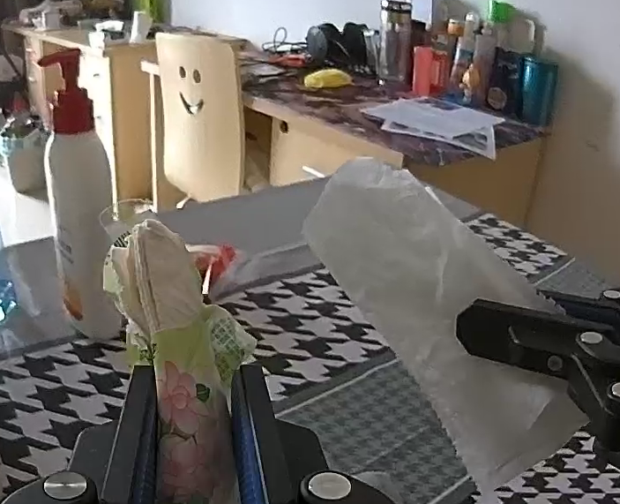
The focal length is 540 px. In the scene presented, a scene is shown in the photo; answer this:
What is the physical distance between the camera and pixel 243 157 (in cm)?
114.0

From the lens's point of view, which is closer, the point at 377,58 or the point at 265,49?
the point at 377,58

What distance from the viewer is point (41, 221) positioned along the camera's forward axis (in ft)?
6.725

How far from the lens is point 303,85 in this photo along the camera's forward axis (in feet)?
3.851

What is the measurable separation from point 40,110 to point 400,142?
219.5 centimetres

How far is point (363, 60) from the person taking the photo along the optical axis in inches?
52.34

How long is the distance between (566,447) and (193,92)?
3.555 feet

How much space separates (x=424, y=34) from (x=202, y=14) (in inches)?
48.27

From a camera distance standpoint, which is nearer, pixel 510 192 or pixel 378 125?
pixel 378 125

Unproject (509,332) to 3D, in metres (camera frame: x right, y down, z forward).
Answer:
(0.064, 0.025, 0.162)

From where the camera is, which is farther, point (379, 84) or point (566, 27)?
point (379, 84)

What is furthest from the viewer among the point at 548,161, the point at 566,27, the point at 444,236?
the point at 548,161

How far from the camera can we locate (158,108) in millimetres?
1412

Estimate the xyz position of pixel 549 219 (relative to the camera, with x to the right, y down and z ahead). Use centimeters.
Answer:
(58.5, -7.4, 122.8)

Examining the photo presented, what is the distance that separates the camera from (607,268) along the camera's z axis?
1137 millimetres

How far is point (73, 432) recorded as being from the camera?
0.915 feet

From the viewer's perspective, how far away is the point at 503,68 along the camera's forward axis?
1.147 m

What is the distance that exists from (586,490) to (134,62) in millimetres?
1773

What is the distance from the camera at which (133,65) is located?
1.684 meters

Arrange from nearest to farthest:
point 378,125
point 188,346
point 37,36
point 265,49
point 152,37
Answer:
point 188,346 → point 378,125 → point 265,49 → point 152,37 → point 37,36

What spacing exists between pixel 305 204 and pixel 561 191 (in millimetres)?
851

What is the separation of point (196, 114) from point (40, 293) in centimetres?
88.9

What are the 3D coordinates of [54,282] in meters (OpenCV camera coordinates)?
(-0.207, 0.026, 0.408)
